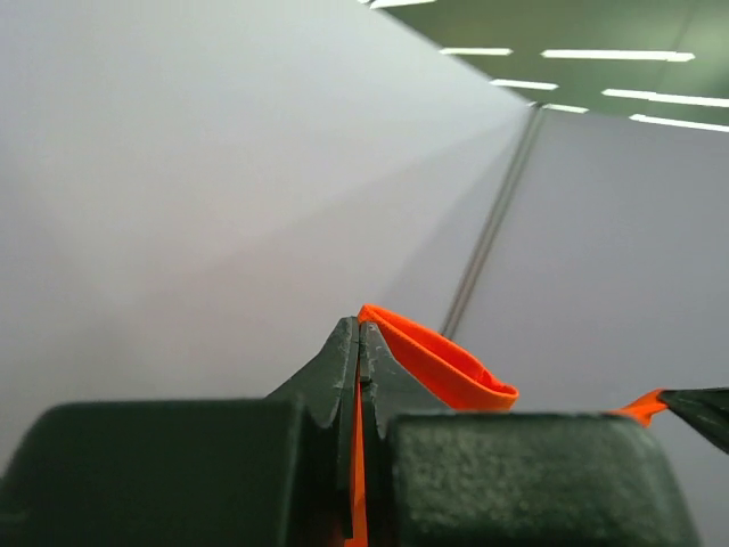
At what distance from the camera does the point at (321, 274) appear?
91.0cm.

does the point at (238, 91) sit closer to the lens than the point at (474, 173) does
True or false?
True.

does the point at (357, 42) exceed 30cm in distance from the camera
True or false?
True.

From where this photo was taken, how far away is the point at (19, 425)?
71.0cm.

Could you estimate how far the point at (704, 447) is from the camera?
72.4cm.

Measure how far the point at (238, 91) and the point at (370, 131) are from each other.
25.6cm.

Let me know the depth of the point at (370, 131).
83.3cm.

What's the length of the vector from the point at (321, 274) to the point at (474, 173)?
42.8cm.

